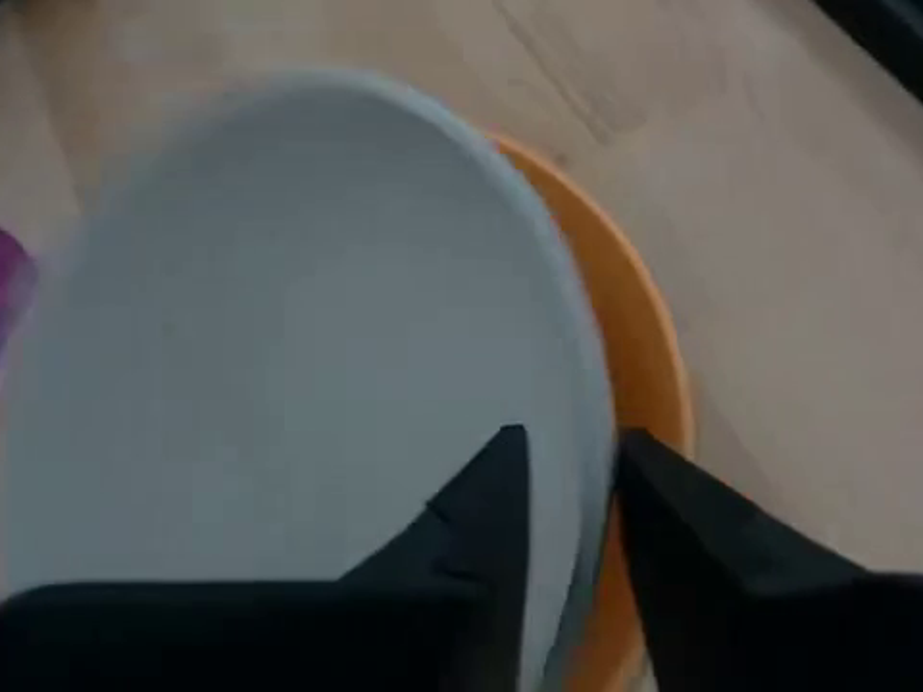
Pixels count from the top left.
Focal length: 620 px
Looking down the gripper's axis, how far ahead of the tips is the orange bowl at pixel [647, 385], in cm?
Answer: Approx. 3.4 cm.
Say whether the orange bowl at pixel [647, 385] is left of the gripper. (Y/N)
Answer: N
